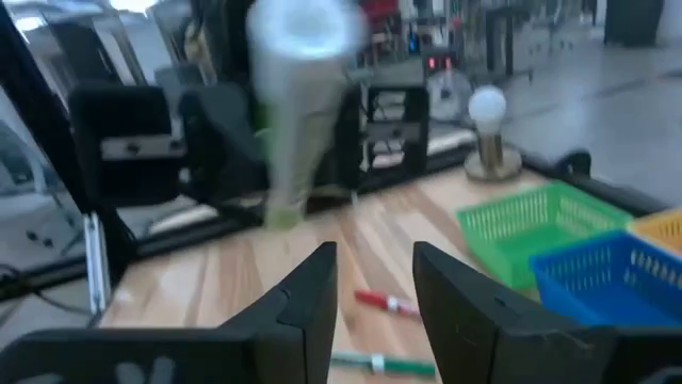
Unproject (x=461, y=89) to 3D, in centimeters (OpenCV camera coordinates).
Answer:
(116.0, -101.9, 336.0)

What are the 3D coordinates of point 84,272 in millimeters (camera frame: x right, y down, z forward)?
(-434, 132, 576)

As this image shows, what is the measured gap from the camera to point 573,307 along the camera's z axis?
0.288m

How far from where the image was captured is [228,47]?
0.641 feet

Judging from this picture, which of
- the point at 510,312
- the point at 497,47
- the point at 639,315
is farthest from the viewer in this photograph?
the point at 497,47

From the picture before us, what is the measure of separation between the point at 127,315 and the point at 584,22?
5696mm

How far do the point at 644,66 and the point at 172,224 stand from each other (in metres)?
5.058

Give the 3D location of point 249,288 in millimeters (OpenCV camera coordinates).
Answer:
(-128, 130, 476)

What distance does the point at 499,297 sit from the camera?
0.068 m

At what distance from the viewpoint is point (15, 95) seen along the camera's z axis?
0.465 meters

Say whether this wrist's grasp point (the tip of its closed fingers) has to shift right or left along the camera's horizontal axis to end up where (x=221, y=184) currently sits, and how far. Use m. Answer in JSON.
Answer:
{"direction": "left", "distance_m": 0.070}

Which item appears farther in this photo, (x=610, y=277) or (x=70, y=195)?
(x=70, y=195)

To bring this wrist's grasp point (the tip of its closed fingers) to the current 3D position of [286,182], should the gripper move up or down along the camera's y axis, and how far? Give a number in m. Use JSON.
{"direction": "up", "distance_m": 0.022}

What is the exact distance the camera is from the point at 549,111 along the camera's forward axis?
3.417 m

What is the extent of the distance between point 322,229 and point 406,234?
0.467 ft

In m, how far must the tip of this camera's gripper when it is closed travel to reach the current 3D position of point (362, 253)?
0.396

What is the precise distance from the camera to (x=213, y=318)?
1.435 ft

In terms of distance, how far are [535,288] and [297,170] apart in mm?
370

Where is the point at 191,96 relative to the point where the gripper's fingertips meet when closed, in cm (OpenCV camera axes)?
(-8.1, -6.4, 5.1)

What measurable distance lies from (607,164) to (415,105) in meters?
2.712

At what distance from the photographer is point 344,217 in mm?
606

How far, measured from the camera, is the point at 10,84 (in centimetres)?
46.1

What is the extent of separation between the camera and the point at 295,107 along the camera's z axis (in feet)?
0.253

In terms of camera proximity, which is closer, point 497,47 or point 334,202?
point 334,202

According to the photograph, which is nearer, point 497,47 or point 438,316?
point 438,316

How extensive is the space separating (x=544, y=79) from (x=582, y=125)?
1.568 meters

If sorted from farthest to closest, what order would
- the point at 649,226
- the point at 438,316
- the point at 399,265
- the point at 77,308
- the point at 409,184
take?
the point at 409,184 → the point at 77,308 → the point at 399,265 → the point at 649,226 → the point at 438,316
